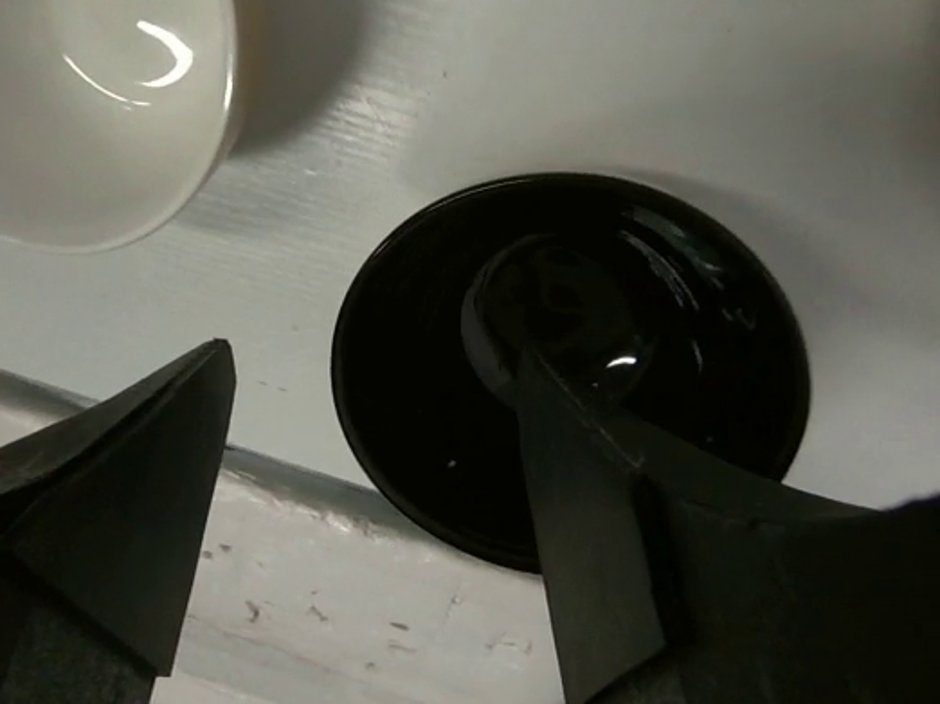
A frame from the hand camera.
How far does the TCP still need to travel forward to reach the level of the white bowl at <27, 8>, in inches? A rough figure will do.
5 in.
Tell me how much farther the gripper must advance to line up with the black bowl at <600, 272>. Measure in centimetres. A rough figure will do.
4 cm.
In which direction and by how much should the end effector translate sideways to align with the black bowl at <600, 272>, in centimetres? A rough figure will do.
6 cm to the right.
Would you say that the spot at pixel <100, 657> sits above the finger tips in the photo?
No.
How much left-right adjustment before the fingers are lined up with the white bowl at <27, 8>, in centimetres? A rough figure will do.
11 cm to the left.
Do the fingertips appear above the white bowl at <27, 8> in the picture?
No.
